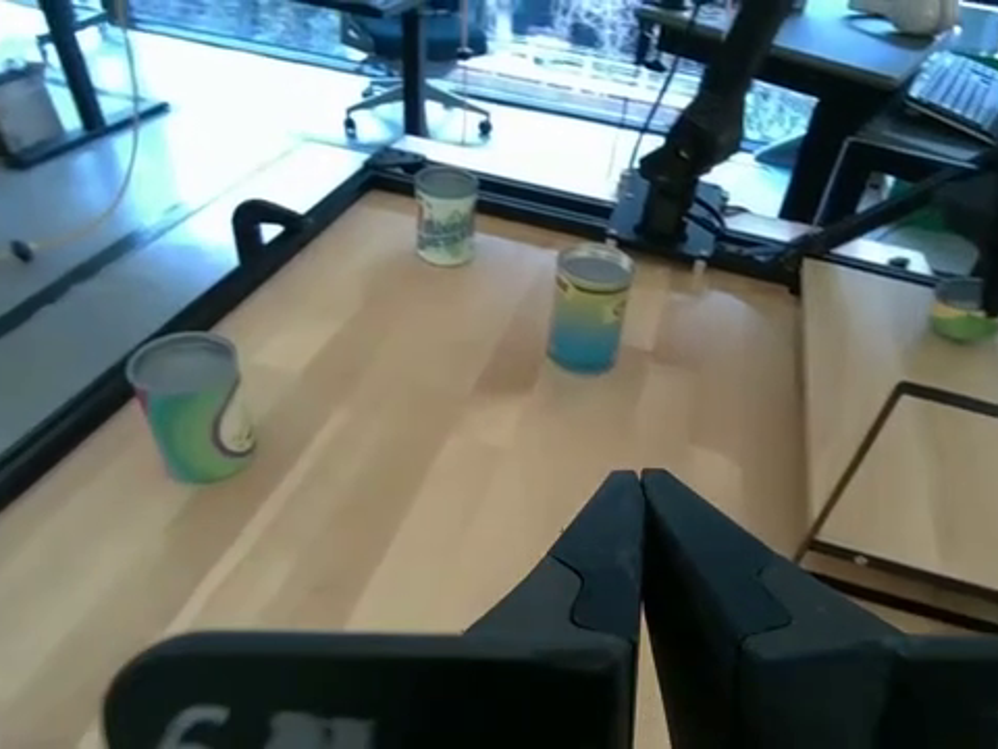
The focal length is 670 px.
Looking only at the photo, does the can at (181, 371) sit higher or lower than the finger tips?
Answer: higher
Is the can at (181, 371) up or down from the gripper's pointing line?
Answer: down
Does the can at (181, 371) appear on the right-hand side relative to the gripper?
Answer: no
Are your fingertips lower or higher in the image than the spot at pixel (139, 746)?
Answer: higher
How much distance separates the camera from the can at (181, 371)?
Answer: roughly 440 mm
